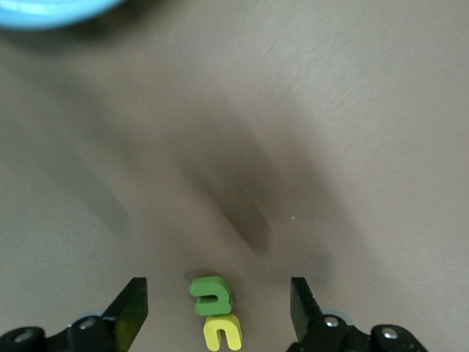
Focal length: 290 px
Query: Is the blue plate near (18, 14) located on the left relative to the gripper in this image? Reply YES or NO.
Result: YES
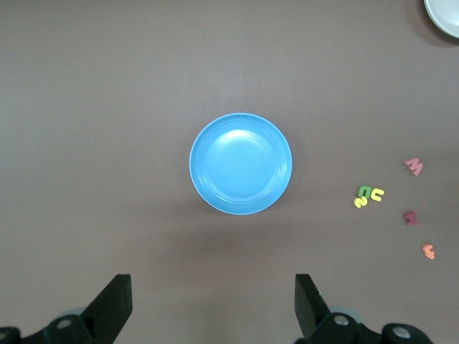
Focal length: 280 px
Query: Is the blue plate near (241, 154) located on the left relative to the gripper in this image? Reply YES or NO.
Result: NO
